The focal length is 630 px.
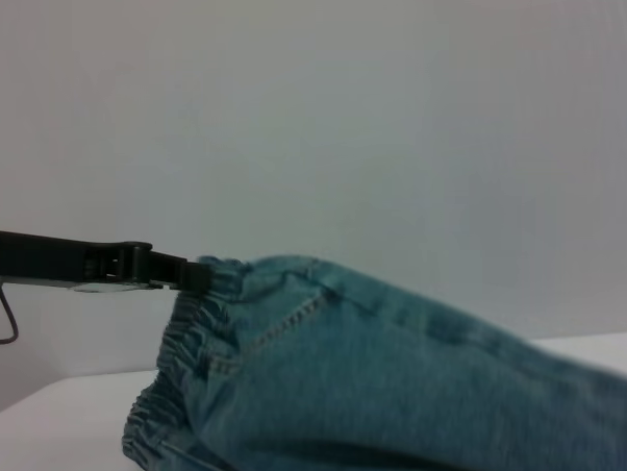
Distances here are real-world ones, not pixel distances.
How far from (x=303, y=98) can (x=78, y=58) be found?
235mm

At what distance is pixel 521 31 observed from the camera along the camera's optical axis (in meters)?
0.414

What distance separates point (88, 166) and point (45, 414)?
0.285 m

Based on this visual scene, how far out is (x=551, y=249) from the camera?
1.508ft

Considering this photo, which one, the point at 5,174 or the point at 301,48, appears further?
the point at 5,174

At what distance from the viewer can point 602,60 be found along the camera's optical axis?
1.308 feet

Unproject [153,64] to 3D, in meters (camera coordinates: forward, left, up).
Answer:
(0.554, 0.139, 0.149)

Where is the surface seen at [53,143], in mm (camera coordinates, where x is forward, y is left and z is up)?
(650, 264, 94)

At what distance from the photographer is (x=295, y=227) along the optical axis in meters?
0.552

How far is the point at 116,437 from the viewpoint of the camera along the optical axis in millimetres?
574

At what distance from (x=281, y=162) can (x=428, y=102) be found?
0.452 feet

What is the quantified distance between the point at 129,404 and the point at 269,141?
31.4 cm

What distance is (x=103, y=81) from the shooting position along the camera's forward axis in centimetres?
58.9

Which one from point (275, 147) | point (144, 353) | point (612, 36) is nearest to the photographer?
point (612, 36)

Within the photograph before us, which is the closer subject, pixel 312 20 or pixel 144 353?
pixel 312 20

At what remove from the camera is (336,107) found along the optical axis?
0.492m

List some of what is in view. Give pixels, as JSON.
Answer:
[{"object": "lifted waistband", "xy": [206, 297]}]

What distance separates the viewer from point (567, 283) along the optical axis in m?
0.464
